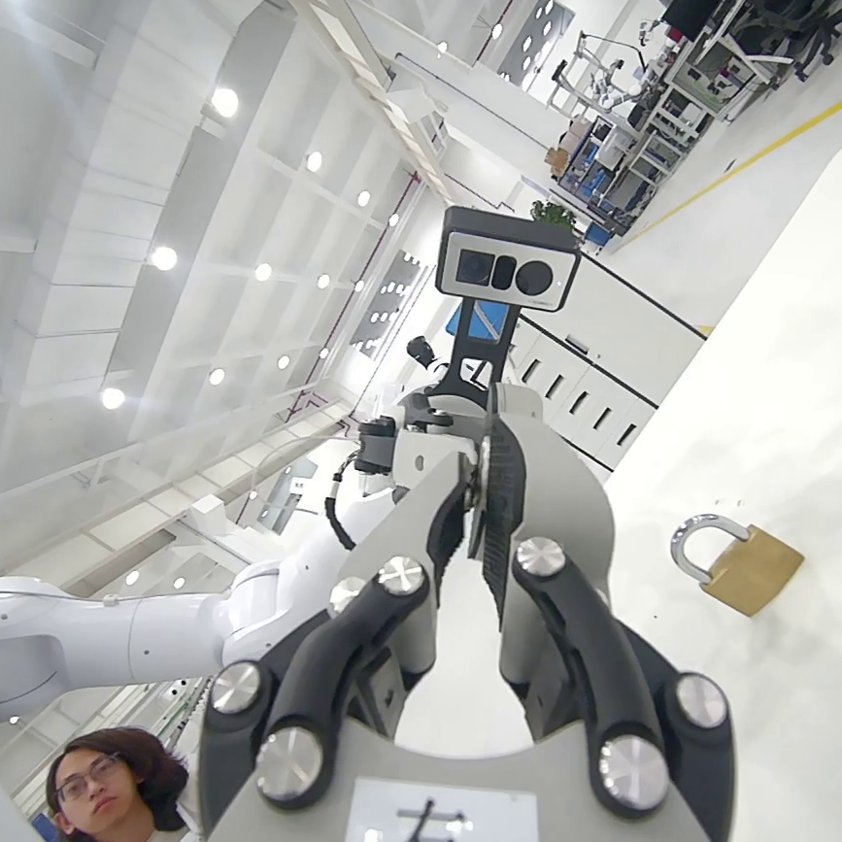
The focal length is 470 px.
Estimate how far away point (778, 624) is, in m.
0.22
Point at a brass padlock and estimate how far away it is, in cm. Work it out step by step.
Location: (751, 571)
Opposite edges: (710, 595), (751, 525)
Size in the image = √((751 - 710)² + (595 - 525)²) = 81 px
Real size ≈ 4.2 cm
Distance from the camera = focal length · real size / size in the image = 470 · 4.2 / 81 = 24.4 cm
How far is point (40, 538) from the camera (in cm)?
397.3
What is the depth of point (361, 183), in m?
5.27
